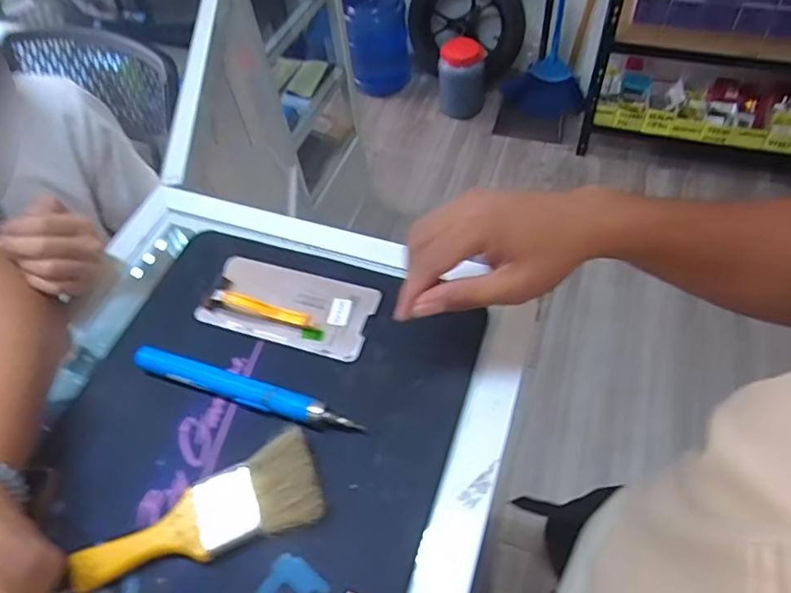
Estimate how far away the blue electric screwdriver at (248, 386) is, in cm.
42.8
